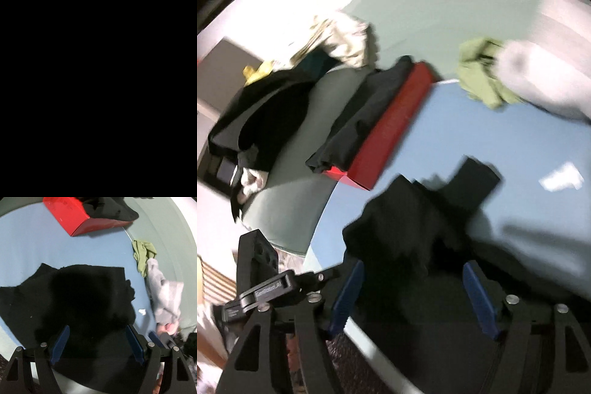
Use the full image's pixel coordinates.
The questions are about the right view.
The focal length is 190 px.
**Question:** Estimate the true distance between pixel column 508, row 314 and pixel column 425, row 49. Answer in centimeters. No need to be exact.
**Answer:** Between pixel column 508, row 314 and pixel column 425, row 49, the distance is 56 cm.

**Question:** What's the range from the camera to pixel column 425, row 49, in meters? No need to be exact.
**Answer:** From where the picture was taken, pixel column 425, row 49 is about 0.39 m away.

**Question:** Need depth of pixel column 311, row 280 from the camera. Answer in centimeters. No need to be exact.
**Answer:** From the lens, pixel column 311, row 280 is about 12 cm away.

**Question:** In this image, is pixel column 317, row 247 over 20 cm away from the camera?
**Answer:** Yes.

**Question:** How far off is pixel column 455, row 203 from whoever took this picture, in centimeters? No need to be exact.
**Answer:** The estimated depth of pixel column 455, row 203 from the camera is 25 cm.

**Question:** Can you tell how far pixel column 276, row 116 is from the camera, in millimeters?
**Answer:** The camera sees pixel column 276, row 116 at a depth of 408 mm.

